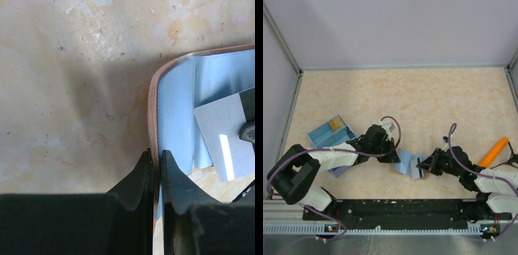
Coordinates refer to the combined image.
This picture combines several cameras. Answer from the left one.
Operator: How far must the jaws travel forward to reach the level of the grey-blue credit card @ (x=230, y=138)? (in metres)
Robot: 0.032 m
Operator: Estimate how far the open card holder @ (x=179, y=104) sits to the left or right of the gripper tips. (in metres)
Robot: 0.015 m right
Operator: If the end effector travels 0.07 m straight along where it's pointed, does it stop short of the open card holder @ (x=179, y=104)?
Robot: No
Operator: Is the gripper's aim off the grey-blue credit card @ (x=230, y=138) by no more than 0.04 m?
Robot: No
